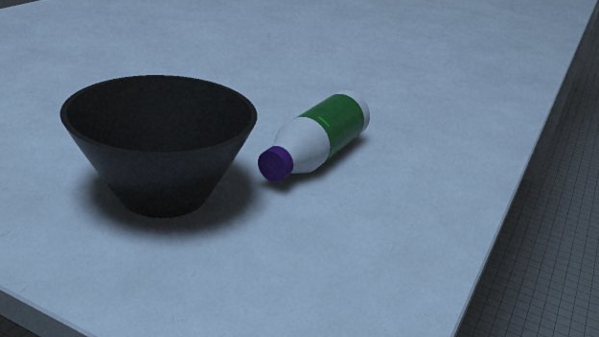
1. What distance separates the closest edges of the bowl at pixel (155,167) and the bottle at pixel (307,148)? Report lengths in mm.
27 mm
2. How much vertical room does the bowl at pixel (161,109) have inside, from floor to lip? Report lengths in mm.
71 mm
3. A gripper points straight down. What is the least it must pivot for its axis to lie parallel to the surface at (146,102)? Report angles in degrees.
26 degrees
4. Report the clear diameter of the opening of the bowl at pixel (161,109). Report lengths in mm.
145 mm
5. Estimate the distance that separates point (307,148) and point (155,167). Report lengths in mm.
162 mm
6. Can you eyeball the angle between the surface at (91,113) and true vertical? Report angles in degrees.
25 degrees
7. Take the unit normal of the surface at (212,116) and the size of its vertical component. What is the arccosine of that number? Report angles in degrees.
64 degrees
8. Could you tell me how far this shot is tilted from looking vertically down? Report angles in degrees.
61 degrees
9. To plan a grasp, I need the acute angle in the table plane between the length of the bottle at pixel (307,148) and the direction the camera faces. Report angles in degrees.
27 degrees
